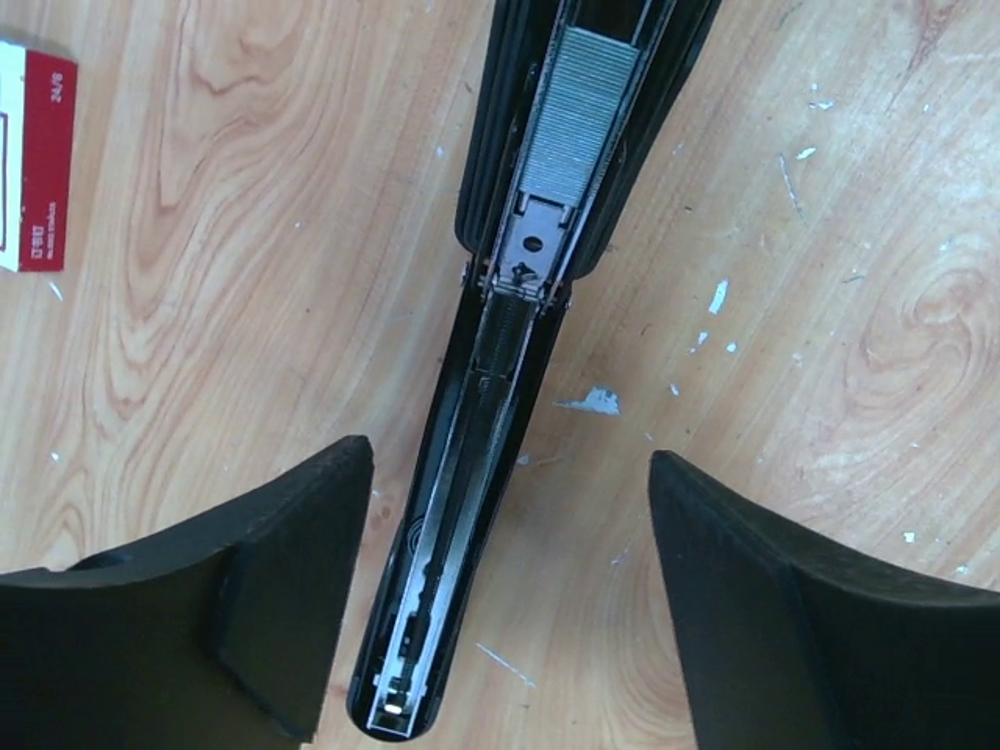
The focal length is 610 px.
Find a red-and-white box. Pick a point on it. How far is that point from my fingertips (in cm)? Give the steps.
Where the fingertips would meet: pixel (506, 456), depth ≈ 14.9 cm
Red-and-white box: pixel (36, 78), depth ≈ 18.0 cm
Forward = object depth − fingertip depth = 18.0 − 14.9 = 3.1 cm
Right of the fingertips ≈ -14.0 cm
Down from the fingertips ≈ -10.9 cm
Distance = √(forward² + right² + down²) = √(3.1² + (-14.0)² + (-10.9)²) = 18.0 cm
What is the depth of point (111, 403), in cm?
21.6
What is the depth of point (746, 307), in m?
0.15
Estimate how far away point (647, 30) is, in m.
0.11
